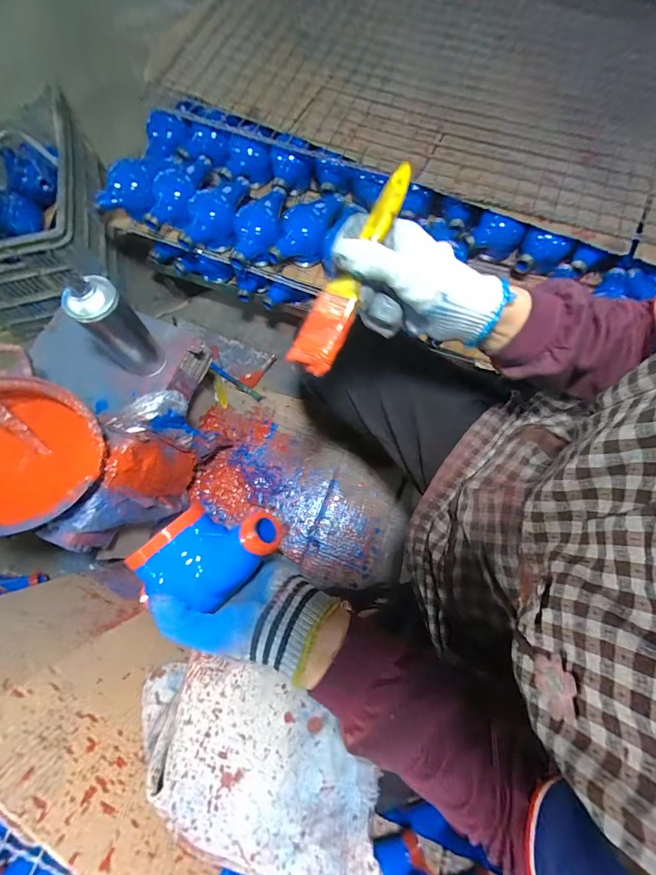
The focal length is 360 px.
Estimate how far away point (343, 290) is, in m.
0.273
